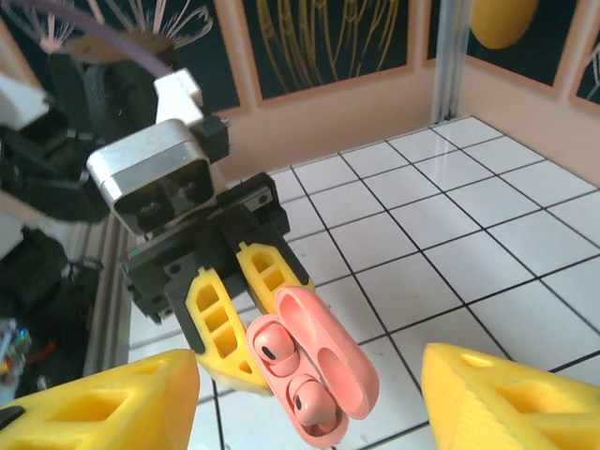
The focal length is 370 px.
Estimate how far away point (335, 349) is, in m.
0.14
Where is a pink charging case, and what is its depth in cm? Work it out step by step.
Position in the image: (332, 358)
Edge pixels: (269, 314), (349, 417)
Size in the image = √((349 − 269)² + (417 − 314)²) = 130 px
Physical size ≈ 5.4 cm
Depth = focal length × physical size ÷ size in the image = 370 × 5.4 ÷ 130 = 15.4 cm
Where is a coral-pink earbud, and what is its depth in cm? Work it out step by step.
Position in the image: (274, 344)
Edge pixels: (262, 330), (293, 370)
Size in the image = √((293 − 262)² + (370 − 330)²) = 51 px
Physical size ≈ 2.1 cm
Depth = focal length × physical size ÷ size in the image = 370 × 2.1 ÷ 51 = 15.2 cm
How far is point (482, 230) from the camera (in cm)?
52.0
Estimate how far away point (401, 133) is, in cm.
77.3
